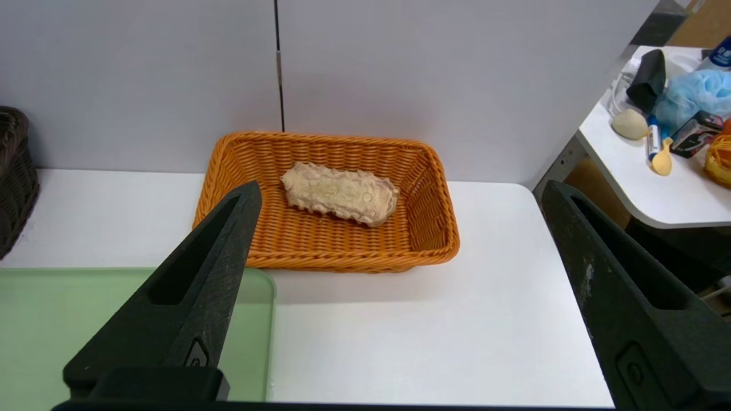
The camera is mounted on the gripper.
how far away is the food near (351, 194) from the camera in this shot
About 0.487 metres
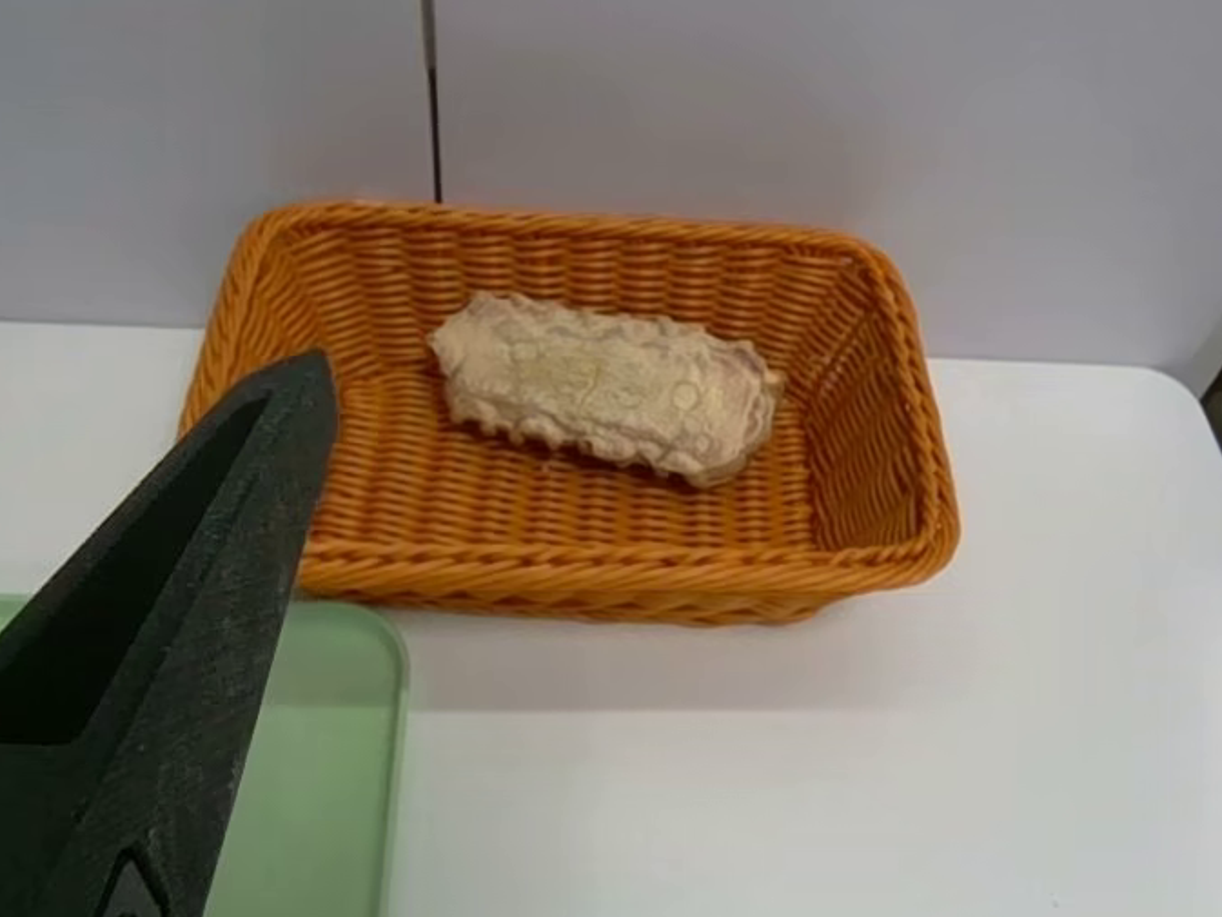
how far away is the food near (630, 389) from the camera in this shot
About 0.517 metres
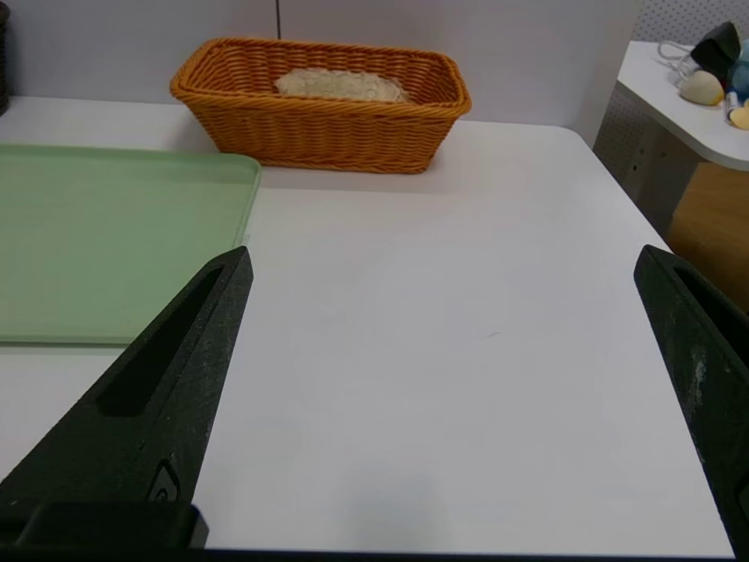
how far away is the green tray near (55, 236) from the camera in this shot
About 0.420 metres
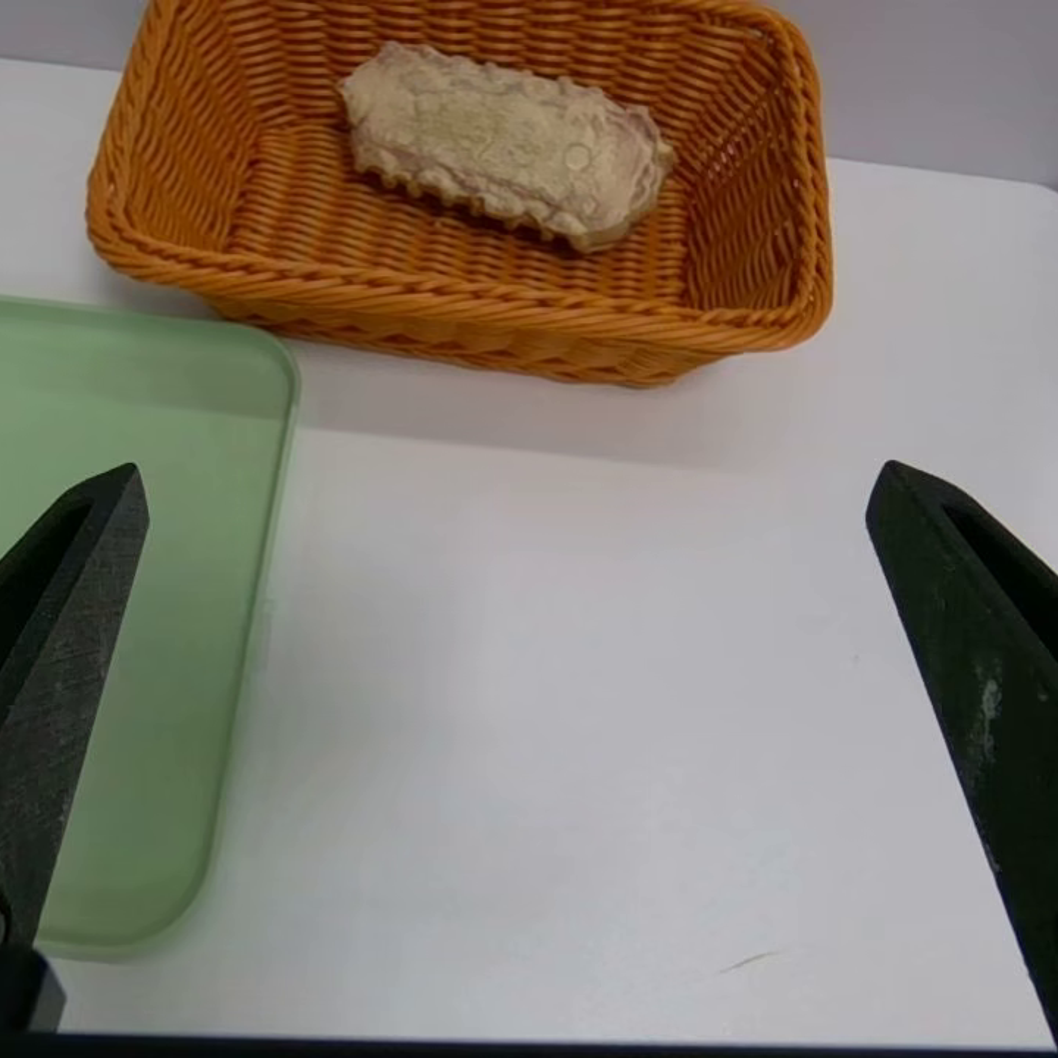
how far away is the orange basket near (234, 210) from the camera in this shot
About 0.469 metres
